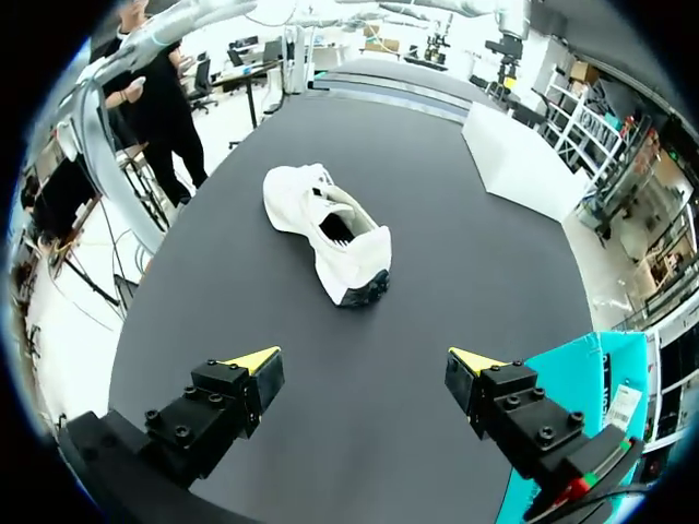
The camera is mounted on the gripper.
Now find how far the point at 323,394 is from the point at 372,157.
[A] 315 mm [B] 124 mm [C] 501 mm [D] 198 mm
[C] 501 mm
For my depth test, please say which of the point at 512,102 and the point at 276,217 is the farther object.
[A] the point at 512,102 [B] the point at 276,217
[A] the point at 512,102
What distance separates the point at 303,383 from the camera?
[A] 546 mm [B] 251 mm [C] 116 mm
[B] 251 mm
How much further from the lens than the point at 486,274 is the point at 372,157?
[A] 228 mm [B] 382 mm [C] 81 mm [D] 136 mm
[D] 136 mm
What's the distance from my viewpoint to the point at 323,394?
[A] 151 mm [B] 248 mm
[B] 248 mm
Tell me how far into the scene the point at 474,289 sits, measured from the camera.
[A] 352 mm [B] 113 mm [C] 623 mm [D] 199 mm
[A] 352 mm
